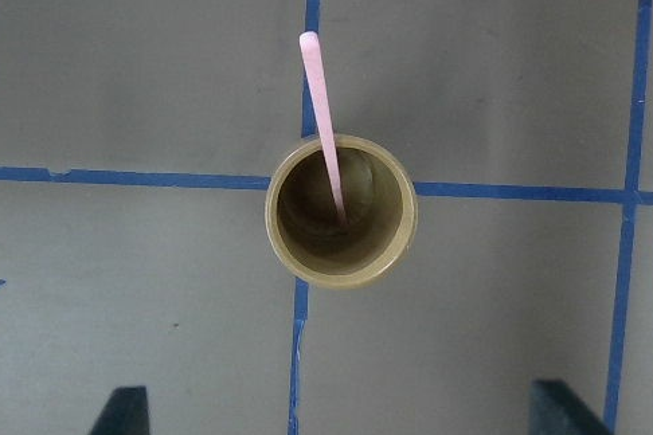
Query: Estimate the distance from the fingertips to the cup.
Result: 9.1 inches
